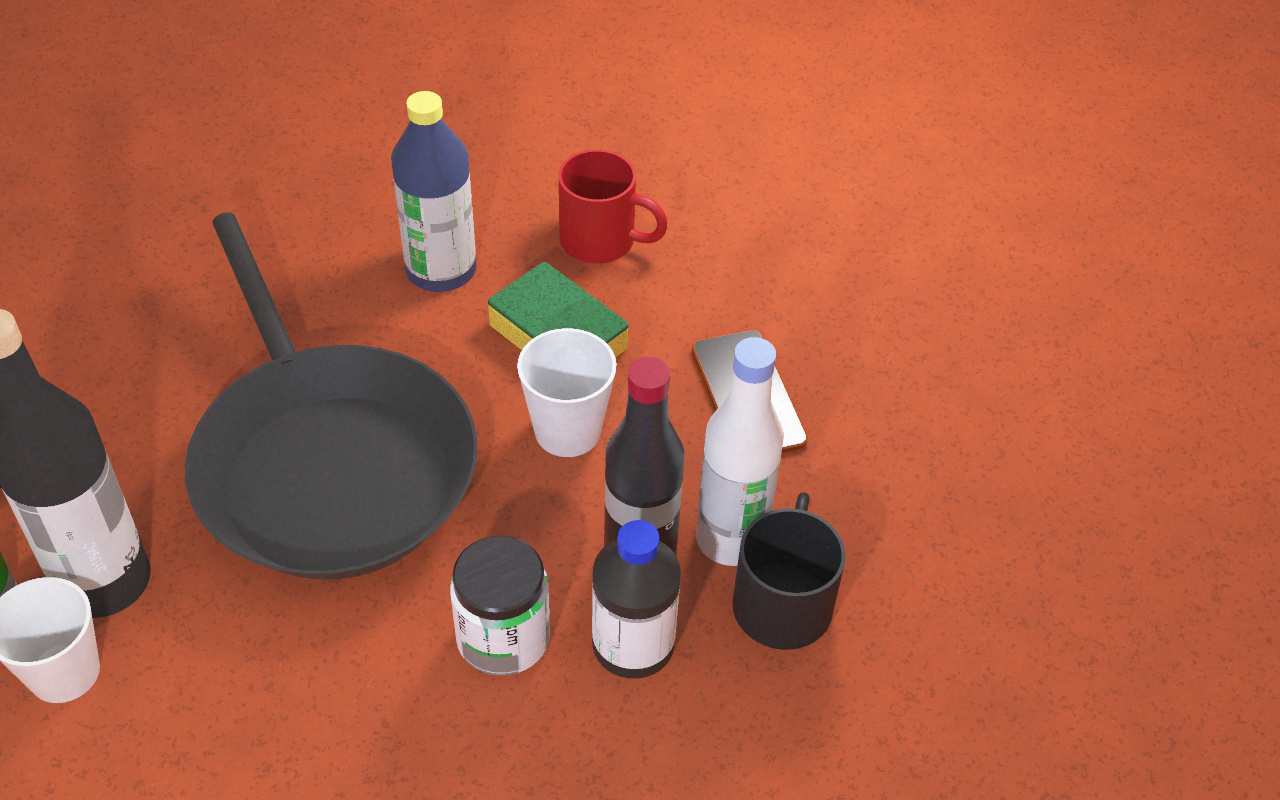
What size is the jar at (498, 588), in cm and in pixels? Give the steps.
Physical span ≈ 11.0 cm
Edges: (492, 536), (509, 674)
Span in pixels = √((509 - 492)² + (674 - 536)²) = 139 px
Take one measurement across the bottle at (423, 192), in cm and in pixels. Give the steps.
Physical span ≈ 6.7 cm
Edges: (396, 195), (470, 187)
Span in pixels = √((470 - 396)² + (195 - 187)²) = 74 px
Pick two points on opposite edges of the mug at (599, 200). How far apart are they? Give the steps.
Physical span ≈ 10.6 cm
Edges: (578, 153), (624, 254)
Span in pixels = √((624 - 578)² + (254 - 153)²) = 111 px
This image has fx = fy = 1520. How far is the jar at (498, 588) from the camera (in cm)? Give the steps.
Distance from the camera = focal length × physical span / span in pixels = 1520 × 11.0 / 139 = 120.3 cm
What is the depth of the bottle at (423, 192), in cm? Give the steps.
Distance from the camera = focal length × physical span / span in pixels = 1520 × 6.7 / 74 = 137.6 cm
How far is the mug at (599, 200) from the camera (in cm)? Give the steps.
Distance from the camera = focal length × physical span / span in pixels = 1520 × 10.6 / 111 = 145.2 cm
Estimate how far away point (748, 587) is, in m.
1.17
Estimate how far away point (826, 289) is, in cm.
146.3
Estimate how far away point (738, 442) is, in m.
1.14
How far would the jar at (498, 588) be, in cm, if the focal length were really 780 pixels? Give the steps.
Distance from the camera = focal length × physical span / span in pixels = 780 × 11.0 / 139 = 61.7 cm
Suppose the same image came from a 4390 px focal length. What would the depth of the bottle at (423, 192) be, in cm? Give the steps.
Distance from the camera = focal length × physical span / span in pixels = 4390 × 6.7 / 74 = 397.5 cm
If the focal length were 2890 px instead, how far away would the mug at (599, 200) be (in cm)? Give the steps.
Distance from the camera = focal length × physical span / span in pixels = 2890 × 10.6 / 111 = 276.0 cm
